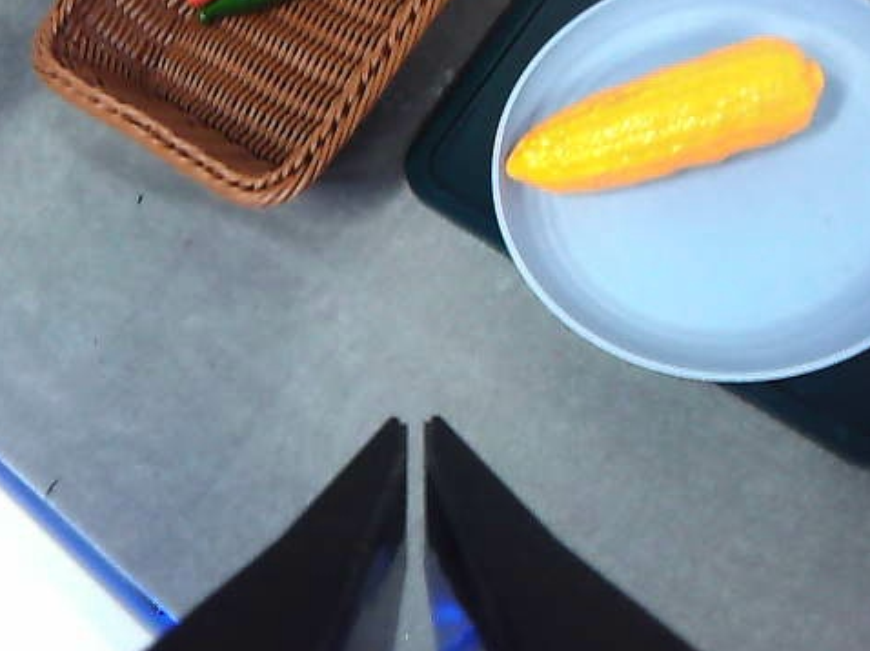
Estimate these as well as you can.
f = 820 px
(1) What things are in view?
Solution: A wicker basket with red and green items at its edge, a yellow corn cob on a light blue plate, a dark tray or mat under the plate, and dark gripper fingers over a grey surface.
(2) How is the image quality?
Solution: Bright but slightly soft and grainy
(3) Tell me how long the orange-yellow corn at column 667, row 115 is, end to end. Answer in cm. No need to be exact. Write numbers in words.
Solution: fourteen centimetres
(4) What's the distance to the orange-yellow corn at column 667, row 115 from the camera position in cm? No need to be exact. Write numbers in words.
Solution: thirty-five centimetres
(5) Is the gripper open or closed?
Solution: Nearly closed, with a narrow gap
